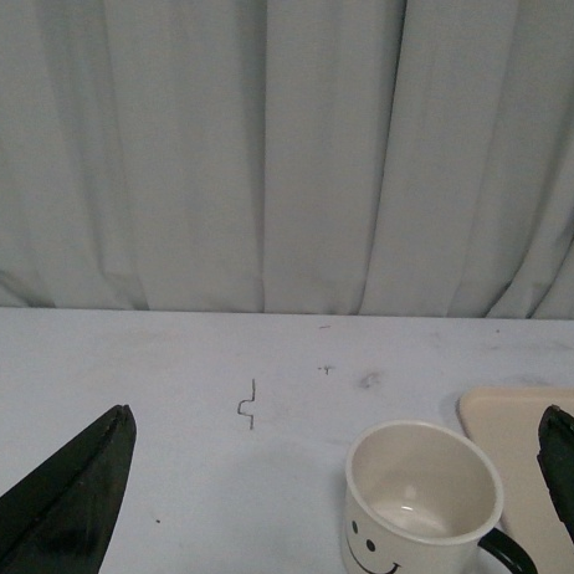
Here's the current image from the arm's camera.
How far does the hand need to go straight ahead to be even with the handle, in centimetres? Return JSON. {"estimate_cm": 9.5}
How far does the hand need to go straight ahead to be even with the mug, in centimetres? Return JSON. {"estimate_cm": 17.4}
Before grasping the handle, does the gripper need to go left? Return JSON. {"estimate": false}
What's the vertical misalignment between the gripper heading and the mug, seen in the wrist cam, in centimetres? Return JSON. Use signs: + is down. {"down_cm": 23.8}
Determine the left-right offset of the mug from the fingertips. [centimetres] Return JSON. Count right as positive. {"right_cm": 9.9}
